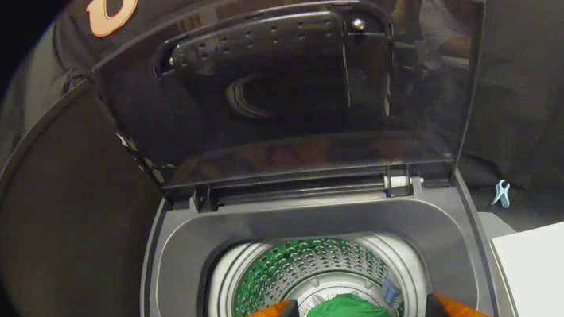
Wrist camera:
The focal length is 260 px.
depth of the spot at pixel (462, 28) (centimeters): 16
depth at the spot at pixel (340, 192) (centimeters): 30
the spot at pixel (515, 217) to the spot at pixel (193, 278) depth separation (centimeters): 44
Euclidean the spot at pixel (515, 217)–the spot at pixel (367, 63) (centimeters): 110
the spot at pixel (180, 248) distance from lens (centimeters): 30
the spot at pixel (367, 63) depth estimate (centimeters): 20
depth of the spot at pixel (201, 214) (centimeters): 32
